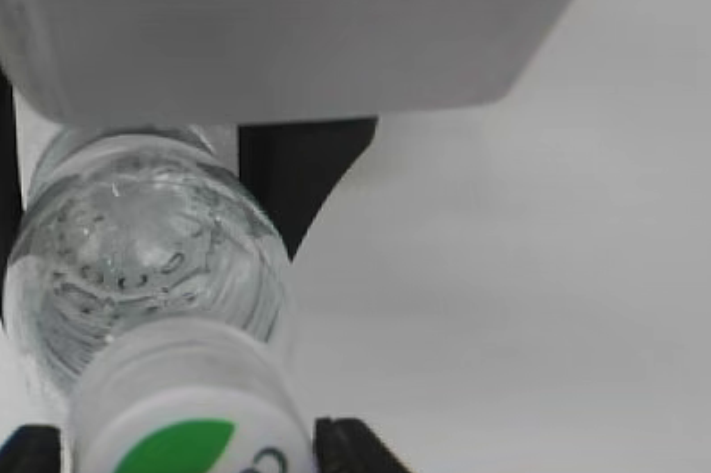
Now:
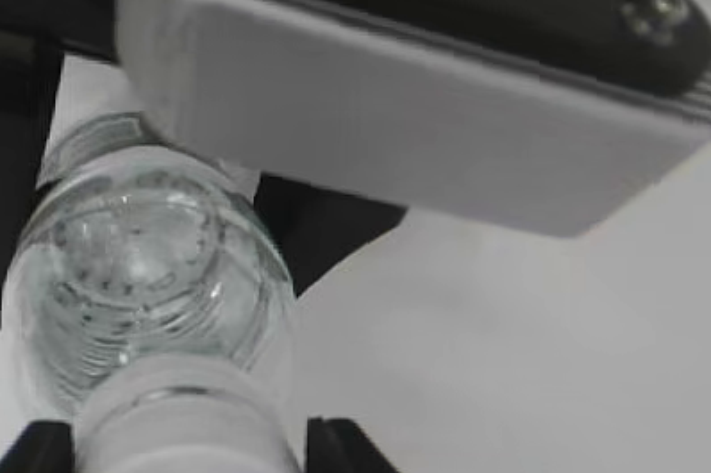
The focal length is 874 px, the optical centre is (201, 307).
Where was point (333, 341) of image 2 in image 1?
[365, 281]
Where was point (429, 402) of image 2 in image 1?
[481, 316]
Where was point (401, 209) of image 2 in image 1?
[370, 122]
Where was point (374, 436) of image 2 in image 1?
[434, 364]
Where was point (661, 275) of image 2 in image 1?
[688, 123]
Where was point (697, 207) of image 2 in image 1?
[706, 43]
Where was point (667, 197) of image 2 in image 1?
[670, 41]
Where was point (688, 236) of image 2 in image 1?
[705, 75]
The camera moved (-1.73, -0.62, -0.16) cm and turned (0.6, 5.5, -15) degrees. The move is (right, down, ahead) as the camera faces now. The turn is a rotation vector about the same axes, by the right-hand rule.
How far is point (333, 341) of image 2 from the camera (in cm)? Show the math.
In image 1: (365, 281)
Lens distortion: small
Without the rotation = (365, 281) rotated by (-0.6, -5.5, 15) degrees = (280, 322)
Shift in x = 280 - 333 = -53 px
Pixels from centre = 280 - 201 = 79 px
Depth = (focal length · move right - pixels from centre · move ahead) / shift = (874 · (-1.73) - 79 · (-0.16)) / (-53) = (-1512.02 - (-12.64)) / (-53) = -1499.38 / (-53) = 28.3 cm
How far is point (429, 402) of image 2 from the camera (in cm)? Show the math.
In image 1: (481, 316)
Lens distortion: small
Without the rotation = (481, 316) rotated by (-0.6, -5.5, 15) degrees = (379, 384)
Shift in x = 379 - 429 = -50 px
Pixels from centre = 379 - 201 = 178 px
Depth = (focal length · move right - pixels from centre · move ahead) / shift = (874 · (-1.73) - 178 · (-0.16)) / (-50) = (-1512.02 - (-28.48)) / (-50) = -1483.54 / (-50) = 29.7 cm
